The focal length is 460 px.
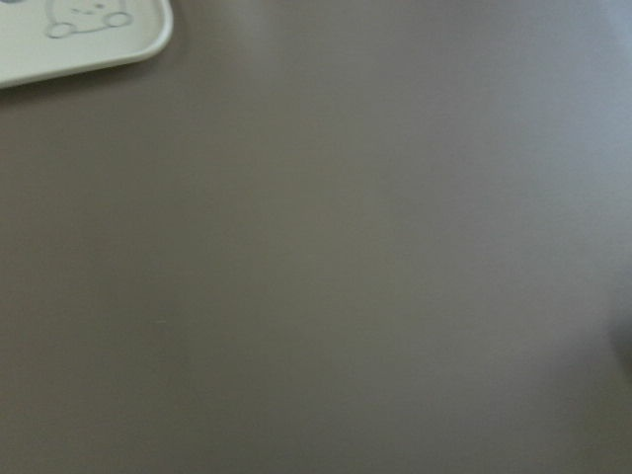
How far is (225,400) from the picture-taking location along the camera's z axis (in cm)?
29.1

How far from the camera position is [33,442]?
273 millimetres

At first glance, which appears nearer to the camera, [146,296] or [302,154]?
[146,296]

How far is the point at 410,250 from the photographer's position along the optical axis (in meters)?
0.329

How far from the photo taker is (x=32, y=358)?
0.928ft

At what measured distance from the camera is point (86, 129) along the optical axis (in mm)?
319

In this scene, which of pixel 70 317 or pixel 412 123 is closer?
pixel 70 317

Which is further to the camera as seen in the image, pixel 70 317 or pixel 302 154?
pixel 302 154

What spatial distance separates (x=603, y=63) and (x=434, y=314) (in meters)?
0.268

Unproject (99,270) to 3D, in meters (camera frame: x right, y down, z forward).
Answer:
(-0.142, 0.020, 0.300)

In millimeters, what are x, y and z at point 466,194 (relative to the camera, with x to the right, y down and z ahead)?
(112, -34, 344)

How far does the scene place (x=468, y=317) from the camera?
32.3cm

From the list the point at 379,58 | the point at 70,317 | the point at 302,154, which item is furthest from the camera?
the point at 379,58

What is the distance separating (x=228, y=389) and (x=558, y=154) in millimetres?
304

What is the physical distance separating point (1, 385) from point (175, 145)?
18.6 cm

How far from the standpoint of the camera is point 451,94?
362 millimetres

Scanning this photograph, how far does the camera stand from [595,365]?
0.327 m

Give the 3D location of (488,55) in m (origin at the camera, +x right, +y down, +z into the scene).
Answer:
(0.140, -0.150, 0.375)

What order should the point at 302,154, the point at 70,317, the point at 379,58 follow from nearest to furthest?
the point at 70,317, the point at 302,154, the point at 379,58

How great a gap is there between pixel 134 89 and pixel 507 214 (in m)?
0.288

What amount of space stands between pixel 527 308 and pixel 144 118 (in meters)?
0.305

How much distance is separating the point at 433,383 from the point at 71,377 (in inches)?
9.11

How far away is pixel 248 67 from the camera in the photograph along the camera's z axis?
345 millimetres
